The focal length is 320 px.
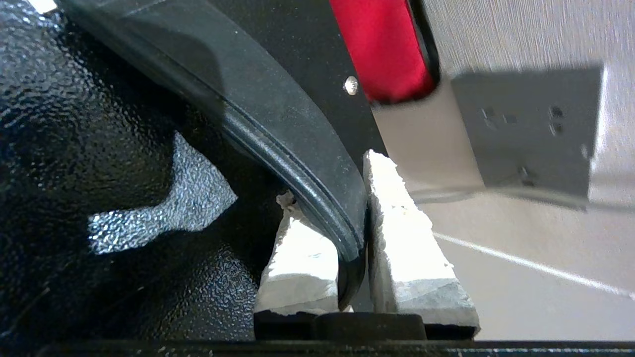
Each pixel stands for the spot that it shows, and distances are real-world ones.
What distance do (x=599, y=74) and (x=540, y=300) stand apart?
1.321 feet

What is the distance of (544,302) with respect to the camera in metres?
0.467

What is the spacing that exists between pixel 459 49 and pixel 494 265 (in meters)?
0.431

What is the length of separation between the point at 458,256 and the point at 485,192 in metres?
0.239

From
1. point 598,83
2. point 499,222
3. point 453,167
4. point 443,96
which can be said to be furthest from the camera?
point 499,222

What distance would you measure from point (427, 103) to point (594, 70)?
11.3 centimetres

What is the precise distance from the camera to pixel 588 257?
1.311ft

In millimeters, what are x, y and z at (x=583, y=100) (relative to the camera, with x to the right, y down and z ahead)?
(175, -53, 210)

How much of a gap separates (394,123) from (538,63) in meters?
0.140

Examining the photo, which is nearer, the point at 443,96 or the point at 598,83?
the point at 598,83

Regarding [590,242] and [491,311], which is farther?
[491,311]

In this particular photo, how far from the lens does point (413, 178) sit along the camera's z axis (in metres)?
0.410

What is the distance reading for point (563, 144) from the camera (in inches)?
9.68

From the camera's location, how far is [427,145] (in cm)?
33.3

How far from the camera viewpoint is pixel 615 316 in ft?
1.380

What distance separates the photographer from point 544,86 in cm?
21.3

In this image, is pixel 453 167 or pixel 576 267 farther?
pixel 576 267

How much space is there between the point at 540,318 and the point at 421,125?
14.51 inches

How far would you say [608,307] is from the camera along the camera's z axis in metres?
0.428

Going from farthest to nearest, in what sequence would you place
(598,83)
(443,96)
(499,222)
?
(499,222)
(443,96)
(598,83)

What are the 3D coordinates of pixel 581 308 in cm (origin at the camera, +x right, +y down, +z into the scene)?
(36.6, 17.7, 44.2)

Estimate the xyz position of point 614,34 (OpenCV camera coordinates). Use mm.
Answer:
(159, -78, 171)

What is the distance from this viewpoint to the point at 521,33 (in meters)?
0.192
